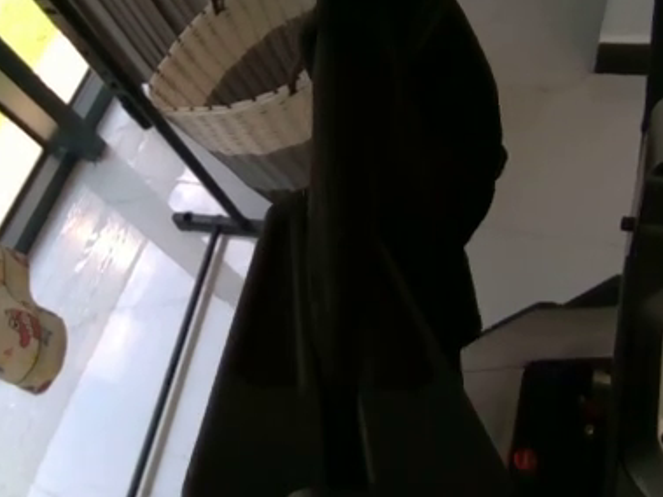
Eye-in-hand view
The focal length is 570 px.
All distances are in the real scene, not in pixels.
Report the point-to-point distance between pixel (88, 461) and pixel (537, 394).
Approx. 0.96 m
How far off is pixel (88, 461) from whoever took this picture?
Approx. 1.24 m
In this image, which is closer: pixel (537, 394) or pixel (67, 422)?
Pixel (537, 394)
How far back from the lens is pixel (126, 310)?
Approx. 1.39 m
Pixel (139, 18) is how far from the camera?
Approx. 1.49 m
Estimate how far from the lens pixel (240, 224) is.
Approx. 1.38 m
What depth does the camera see pixel (97, 165) at?
Approx. 1.63 m
